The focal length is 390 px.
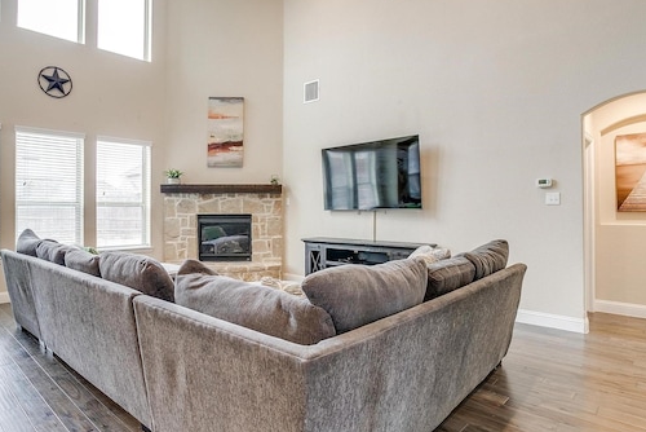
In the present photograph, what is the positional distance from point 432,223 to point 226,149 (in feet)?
11.2

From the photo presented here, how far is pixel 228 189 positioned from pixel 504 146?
153 inches

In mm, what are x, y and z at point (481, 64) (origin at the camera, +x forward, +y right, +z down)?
(4333, 1702, -1644)

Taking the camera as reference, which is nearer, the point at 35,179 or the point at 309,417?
the point at 309,417

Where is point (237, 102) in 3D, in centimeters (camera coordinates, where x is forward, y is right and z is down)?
(621, -140, -182)

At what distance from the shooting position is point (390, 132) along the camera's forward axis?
5053mm

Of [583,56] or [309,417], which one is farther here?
[583,56]

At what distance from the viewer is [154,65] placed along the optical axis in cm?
595

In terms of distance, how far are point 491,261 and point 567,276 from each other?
193 cm

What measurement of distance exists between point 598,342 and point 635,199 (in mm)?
1884

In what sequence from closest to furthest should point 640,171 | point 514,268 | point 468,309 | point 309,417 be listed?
1. point 309,417
2. point 468,309
3. point 514,268
4. point 640,171

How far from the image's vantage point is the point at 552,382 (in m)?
2.65

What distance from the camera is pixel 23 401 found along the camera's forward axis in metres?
2.15

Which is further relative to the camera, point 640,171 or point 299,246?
point 299,246

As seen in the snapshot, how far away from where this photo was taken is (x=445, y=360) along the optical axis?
1.85m

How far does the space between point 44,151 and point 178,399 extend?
4758 millimetres

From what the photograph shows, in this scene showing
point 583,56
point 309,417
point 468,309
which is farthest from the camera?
point 583,56

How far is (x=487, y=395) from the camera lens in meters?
2.44

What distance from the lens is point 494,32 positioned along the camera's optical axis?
4253mm

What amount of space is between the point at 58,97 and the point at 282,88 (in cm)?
319

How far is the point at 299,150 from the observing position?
20.1 ft

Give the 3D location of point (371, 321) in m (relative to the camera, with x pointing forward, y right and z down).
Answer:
(1.42, 0.17, 0.38)

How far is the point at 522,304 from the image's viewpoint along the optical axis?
4099 mm
